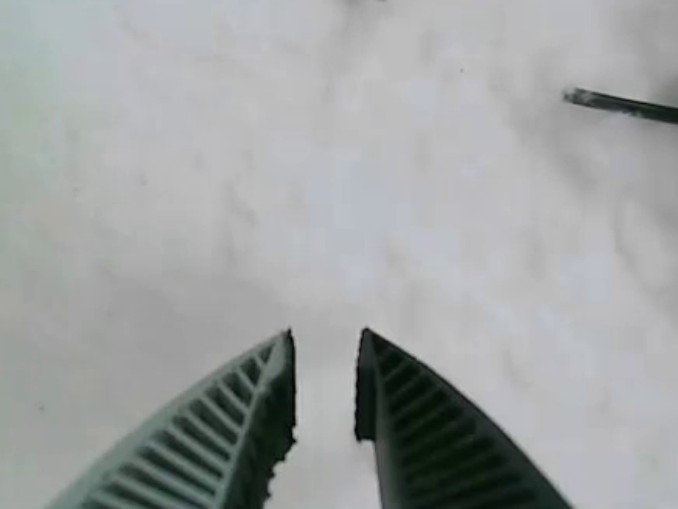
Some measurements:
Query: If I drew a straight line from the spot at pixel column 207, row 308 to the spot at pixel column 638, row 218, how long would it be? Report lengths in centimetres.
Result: It's about 10.1 centimetres.
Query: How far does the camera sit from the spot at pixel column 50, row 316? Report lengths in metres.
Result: The depth is 0.173 metres.
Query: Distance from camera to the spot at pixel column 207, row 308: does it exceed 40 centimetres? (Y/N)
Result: N.
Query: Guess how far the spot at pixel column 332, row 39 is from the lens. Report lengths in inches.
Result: It's roughly 6.6 inches from the lens.
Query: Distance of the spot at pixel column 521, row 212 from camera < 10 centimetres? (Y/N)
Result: N.
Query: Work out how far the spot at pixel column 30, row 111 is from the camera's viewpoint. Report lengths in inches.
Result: Roughly 7.0 inches.
